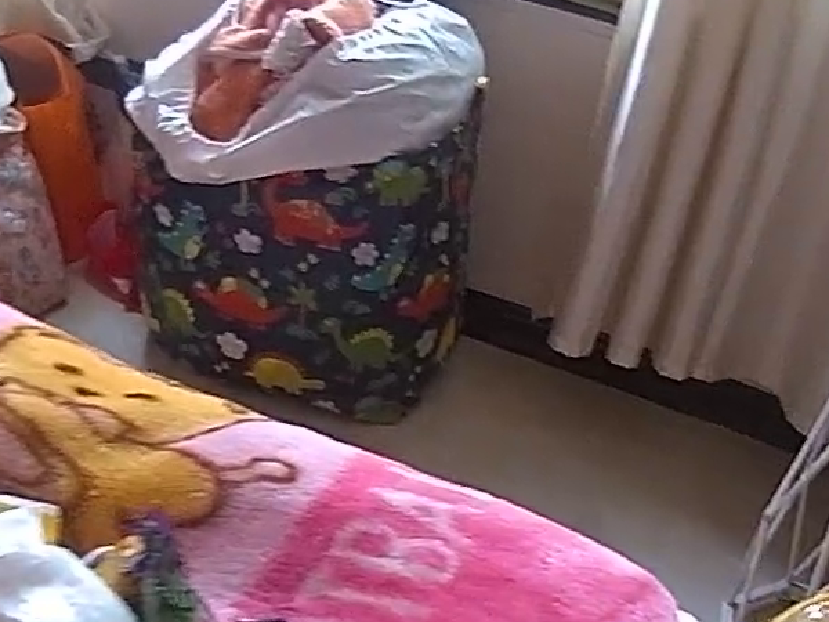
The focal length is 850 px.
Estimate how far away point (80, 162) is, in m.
1.489
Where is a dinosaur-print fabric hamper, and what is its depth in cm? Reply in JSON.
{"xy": [324, 282], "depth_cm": 115.5}
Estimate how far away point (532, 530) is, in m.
0.380
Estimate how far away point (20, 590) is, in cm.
20.5
